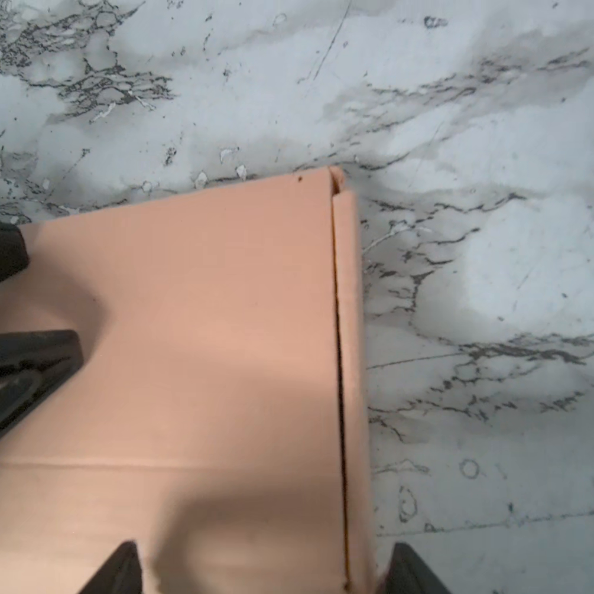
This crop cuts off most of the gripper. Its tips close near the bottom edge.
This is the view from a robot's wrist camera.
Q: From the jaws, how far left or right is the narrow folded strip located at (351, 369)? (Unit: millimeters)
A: Close to 20 millimeters right.
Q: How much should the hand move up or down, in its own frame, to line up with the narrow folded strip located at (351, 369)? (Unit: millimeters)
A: Shift 40 millimeters up.
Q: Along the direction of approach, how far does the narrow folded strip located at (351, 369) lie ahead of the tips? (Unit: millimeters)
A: Roughly 22 millimeters.
